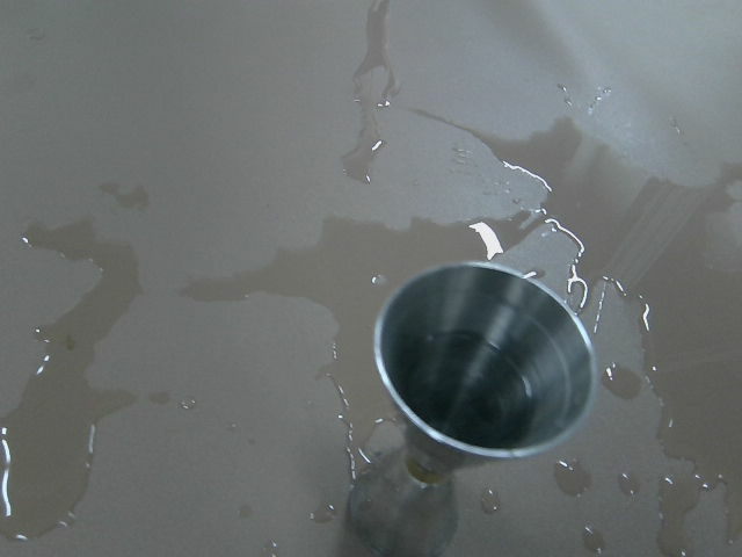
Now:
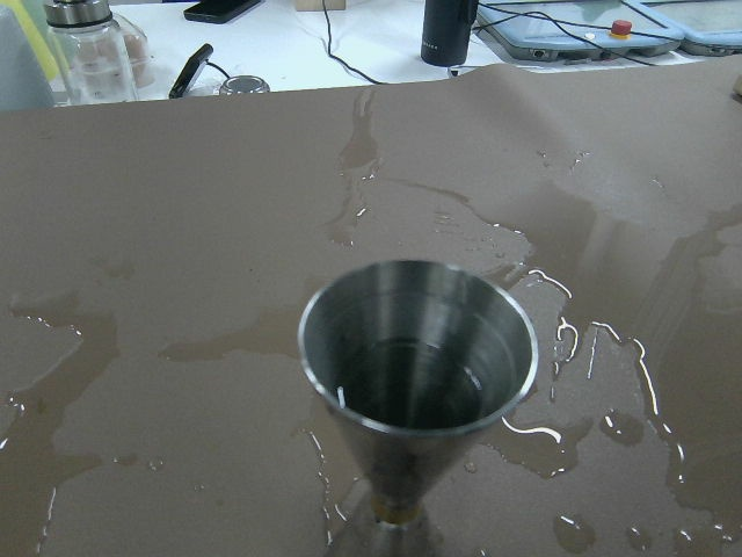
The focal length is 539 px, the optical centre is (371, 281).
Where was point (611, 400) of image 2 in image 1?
[613, 355]
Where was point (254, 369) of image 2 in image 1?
[277, 311]
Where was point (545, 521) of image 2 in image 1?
[547, 467]
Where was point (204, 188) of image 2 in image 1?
[213, 109]
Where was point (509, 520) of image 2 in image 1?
[515, 465]
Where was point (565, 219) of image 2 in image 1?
[581, 164]
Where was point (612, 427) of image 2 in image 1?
[612, 380]
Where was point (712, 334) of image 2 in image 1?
[712, 293]
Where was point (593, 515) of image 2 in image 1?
[590, 463]
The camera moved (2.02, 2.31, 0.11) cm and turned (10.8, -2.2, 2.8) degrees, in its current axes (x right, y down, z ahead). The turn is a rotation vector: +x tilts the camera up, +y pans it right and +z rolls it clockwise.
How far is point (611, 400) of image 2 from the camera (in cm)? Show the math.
Same point in image 1: (613, 355)
Lens distortion: small
Corrected for the turn = (613, 355) rotated by (-10.8, 2.2, -2.8) degrees = (656, 452)
Disparity in y = 452 - 400 = 52 px
Pixels from centre = 452 - 281 = 171 px
Depth = (focal length × move down - pixels from centre × move ahead) / disparity = (539 × 2.31 - 171 × 0.11) / 52 = (1245.09 - 18.81) / 52 = 1226.28 / 52 = 23.6 cm
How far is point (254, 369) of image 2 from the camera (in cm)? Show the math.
Same point in image 1: (277, 311)
Lens distortion: small
Corrected for the turn = (277, 311) rotated by (-10.8, 2.2, -2.8) degrees = (300, 419)
Disparity in y = 419 - 369 = 50 px
Pixels from centre = 419 - 281 = 138 px
Depth = (focal length × move down - pixels from centre × move ahead) / disparity = (539 × 2.31 - 138 × 0.11) / 50 = (1245.09 - 15.18) / 50 = 1229.91 / 50 = 24.6 cm
